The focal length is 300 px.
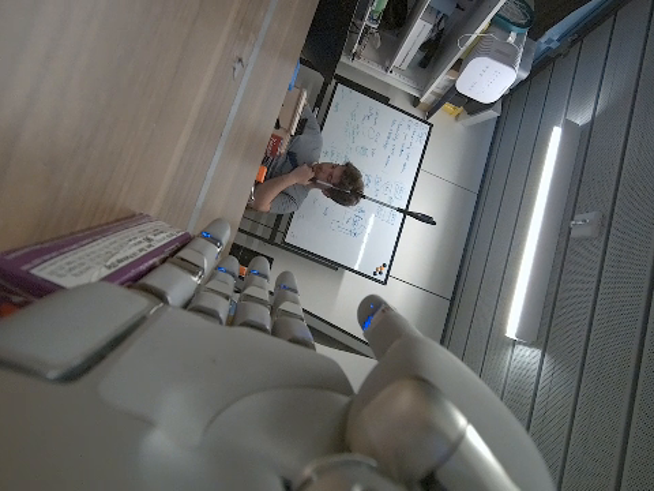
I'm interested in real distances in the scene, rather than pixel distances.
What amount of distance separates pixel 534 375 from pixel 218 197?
6.283 feet

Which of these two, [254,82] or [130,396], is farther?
[254,82]

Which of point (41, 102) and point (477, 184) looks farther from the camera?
point (477, 184)

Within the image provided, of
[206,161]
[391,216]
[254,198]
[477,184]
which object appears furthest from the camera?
[477,184]

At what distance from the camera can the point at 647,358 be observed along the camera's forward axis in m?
1.25

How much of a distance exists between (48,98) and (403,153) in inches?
93.68

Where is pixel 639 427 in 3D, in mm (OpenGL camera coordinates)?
(1168, -633, -1202)

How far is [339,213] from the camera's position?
2145mm

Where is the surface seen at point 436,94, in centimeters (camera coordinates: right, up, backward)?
(85.3, 109.3, -246.9)

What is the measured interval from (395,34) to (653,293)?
6.870 ft

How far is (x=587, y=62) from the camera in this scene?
201.9cm

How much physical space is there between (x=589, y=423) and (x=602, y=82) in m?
1.72

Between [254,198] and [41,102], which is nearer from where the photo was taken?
[41,102]

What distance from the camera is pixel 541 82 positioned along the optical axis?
2353mm

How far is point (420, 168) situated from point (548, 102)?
0.92 m

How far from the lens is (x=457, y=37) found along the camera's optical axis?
2.05 metres

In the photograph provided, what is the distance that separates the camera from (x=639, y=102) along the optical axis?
64.10 inches

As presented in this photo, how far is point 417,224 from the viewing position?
2.48 meters

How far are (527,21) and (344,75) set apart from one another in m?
1.18

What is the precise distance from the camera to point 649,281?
1.34 meters

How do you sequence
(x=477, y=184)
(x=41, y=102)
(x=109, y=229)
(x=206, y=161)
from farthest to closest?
(x=477, y=184)
(x=206, y=161)
(x=109, y=229)
(x=41, y=102)

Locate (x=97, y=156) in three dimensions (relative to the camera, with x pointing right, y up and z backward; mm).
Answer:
(-95, 34, -119)

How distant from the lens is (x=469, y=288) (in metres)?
2.35
